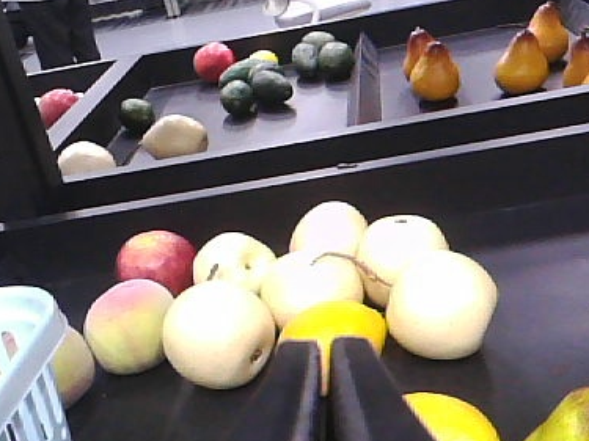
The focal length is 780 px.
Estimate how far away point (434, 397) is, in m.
0.465
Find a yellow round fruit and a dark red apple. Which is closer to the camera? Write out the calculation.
Yellow round fruit: at (464, 430), depth ≈ 43.8 cm
Dark red apple: at (212, 57), depth ≈ 149.3 cm
Compare the depths: 43.8 < 149.3
Answer: yellow round fruit
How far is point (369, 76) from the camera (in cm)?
129.2
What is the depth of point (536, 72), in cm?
111.8
